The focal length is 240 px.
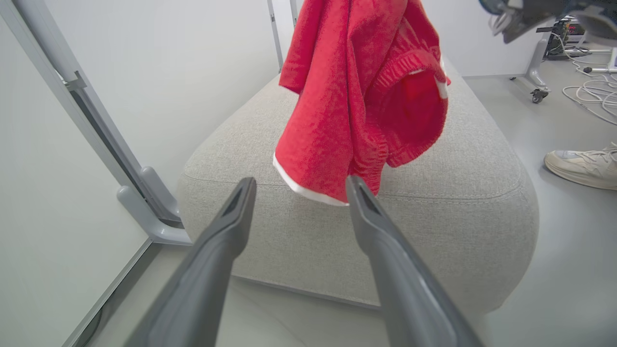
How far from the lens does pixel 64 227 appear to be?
442 mm

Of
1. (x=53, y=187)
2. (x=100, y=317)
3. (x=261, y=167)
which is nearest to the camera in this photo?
(x=261, y=167)

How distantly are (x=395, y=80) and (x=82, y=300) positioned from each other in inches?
28.09

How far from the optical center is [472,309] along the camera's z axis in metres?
0.32

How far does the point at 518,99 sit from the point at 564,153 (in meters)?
0.49

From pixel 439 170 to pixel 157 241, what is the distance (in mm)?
707

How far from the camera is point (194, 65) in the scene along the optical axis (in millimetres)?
767

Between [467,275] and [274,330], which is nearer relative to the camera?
[467,275]

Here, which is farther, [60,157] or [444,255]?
[60,157]

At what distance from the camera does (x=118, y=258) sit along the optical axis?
54.9cm

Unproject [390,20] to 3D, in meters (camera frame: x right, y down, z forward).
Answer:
(0.054, -0.095, 0.151)

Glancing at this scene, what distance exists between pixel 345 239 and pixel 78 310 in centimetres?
59.3

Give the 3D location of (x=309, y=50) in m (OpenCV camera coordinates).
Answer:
(0.001, -0.087, 0.177)

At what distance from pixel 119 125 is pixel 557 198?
115.6cm

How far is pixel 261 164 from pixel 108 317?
23.13 inches

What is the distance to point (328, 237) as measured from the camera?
1.036 feet

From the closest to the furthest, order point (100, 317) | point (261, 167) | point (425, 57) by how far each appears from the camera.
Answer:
point (425, 57)
point (261, 167)
point (100, 317)

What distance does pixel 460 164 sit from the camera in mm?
282

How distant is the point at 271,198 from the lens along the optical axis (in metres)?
0.33

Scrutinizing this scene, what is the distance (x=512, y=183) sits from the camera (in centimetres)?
26.5

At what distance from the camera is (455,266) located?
276 millimetres

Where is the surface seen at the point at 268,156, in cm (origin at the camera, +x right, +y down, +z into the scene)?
(-6.1, -1.5, 36.1)

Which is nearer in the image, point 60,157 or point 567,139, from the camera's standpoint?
point 60,157
